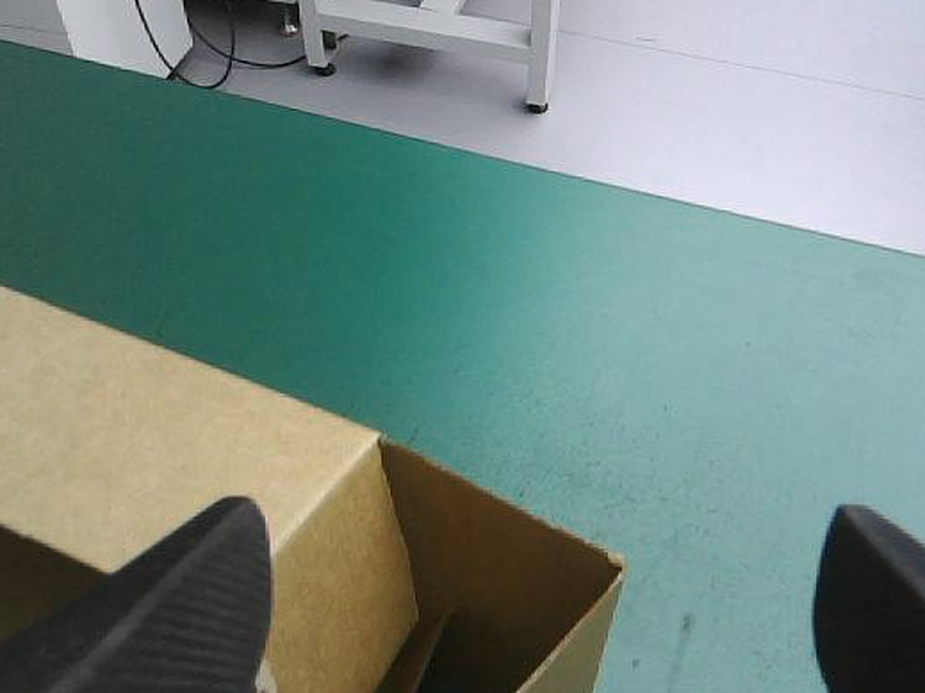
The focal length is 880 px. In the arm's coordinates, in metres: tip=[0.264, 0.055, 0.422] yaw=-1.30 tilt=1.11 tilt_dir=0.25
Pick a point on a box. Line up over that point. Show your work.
Box: at (102, 435)
Spot straight below the gripper: below the picture
Gap right in the picture ~ -0.146 m
Gap up in the picture ~ 0.121 m
Picture right, in the arm's axes = (cos(yaw), sin(yaw)) = (cos(-1.30), sin(-1.30)) = (0.267, -0.964)
Picture up, in the arm's axes = (-sin(yaw), cos(yaw)) = (0.964, 0.267)
Move = gap right * picture right + gap up * picture up = -0.146 * (0.267, -0.964) + 0.121 * (0.964, 0.267) = (0.078, 0.173) m
Goal = tip + move = (0.264, 0.055) + (0.078, 0.173) = (0.342, 0.228) m
Distance to move = sqrt(0.078**2 + 0.173**2) = 0.190 m
Lined up already (within 0.02 m)? 0.190 >= 0.02, so no
